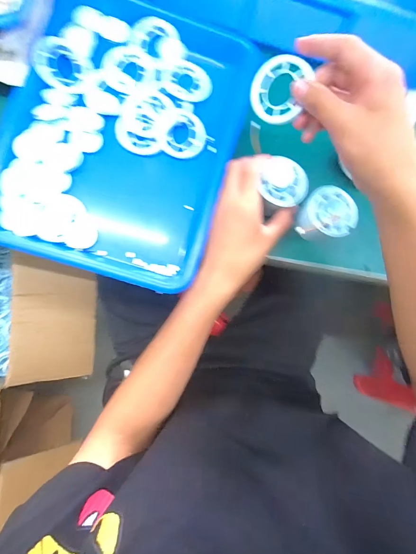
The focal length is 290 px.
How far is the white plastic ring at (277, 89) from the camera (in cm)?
28.1
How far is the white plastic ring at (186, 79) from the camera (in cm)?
36.8
